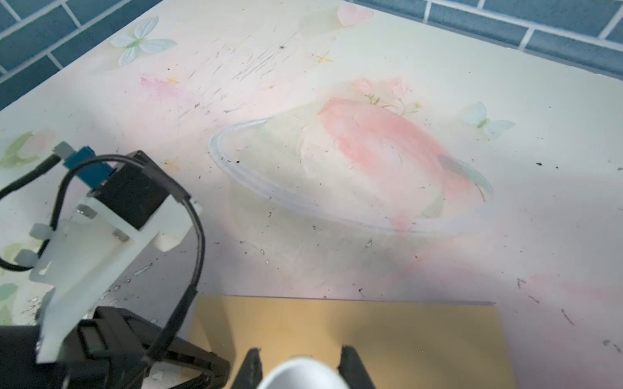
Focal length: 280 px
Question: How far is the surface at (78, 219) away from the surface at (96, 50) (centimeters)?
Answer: 42.3

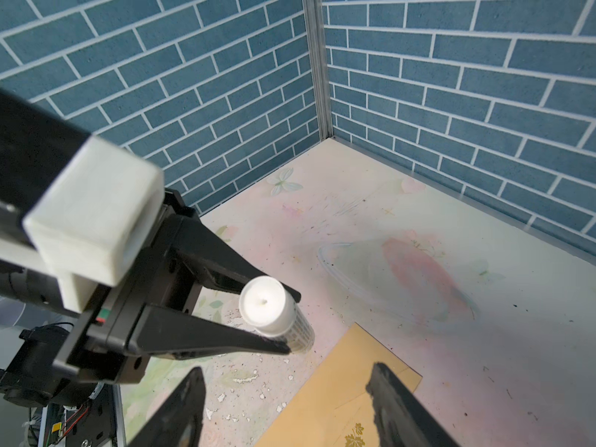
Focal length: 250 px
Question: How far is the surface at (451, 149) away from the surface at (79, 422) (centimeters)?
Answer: 81.2

